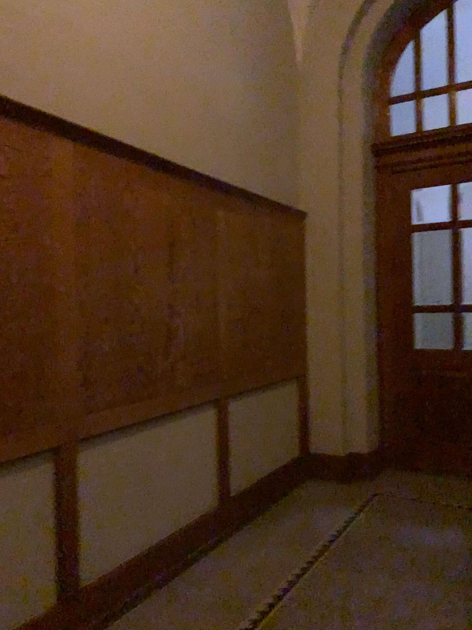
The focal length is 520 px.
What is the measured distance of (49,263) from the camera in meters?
2.19

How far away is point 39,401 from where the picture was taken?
2.13m

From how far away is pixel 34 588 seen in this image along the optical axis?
7.00 feet

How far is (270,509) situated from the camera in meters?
3.75

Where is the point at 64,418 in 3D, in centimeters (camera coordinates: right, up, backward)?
(-73, -47, -225)

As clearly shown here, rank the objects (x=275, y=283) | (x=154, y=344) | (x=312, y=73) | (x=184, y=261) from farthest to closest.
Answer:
1. (x=312, y=73)
2. (x=275, y=283)
3. (x=184, y=261)
4. (x=154, y=344)

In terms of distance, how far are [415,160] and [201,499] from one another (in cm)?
328

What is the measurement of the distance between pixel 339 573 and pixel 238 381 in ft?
4.38

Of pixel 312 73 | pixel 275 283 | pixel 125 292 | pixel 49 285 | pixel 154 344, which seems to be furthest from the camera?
pixel 312 73

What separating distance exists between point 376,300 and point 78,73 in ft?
10.4

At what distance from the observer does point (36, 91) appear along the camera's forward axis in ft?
7.22

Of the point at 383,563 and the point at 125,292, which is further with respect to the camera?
the point at 383,563

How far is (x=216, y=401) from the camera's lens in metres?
3.37

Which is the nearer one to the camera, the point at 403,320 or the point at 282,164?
the point at 282,164

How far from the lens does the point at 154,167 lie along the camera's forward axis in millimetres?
2832

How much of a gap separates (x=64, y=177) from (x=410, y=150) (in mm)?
3305

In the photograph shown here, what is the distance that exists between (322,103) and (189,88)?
1647 millimetres

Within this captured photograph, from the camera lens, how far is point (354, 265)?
443 centimetres

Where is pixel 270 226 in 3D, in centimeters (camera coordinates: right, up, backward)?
(28, 64, -409)

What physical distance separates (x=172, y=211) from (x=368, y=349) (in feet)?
8.08

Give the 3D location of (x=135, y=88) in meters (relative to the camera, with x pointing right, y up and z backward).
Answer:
(-0.52, 1.15, -2.75)

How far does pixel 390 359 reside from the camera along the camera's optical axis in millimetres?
4621

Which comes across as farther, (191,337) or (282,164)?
(282,164)
